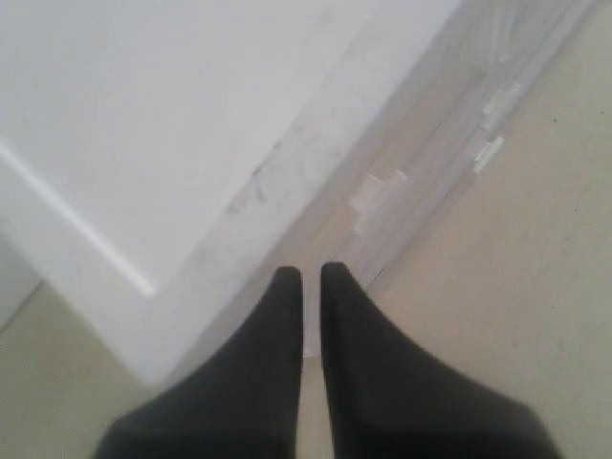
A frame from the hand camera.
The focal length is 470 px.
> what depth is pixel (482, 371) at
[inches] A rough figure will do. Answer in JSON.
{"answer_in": 13}
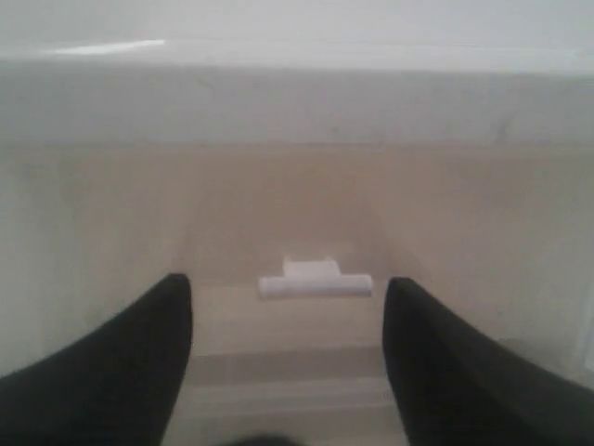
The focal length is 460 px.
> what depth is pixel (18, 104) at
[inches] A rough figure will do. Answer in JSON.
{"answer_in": 4}
